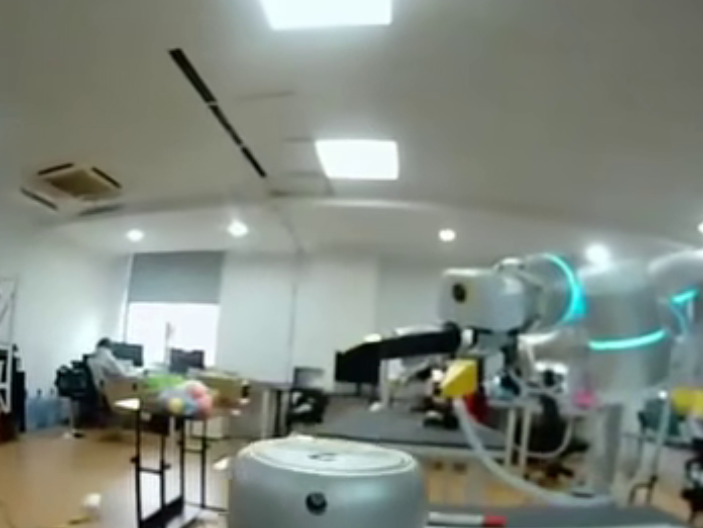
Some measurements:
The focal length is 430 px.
pixel x=320, y=520 camera distance: 0.07 m
pixel x=229, y=73 camera distance: 2.38 m
pixel x=463, y=21 camera distance: 1.89 m
pixel x=198, y=63 camera distance: 2.25 m
pixel x=592, y=81 camera distance: 2.08 m
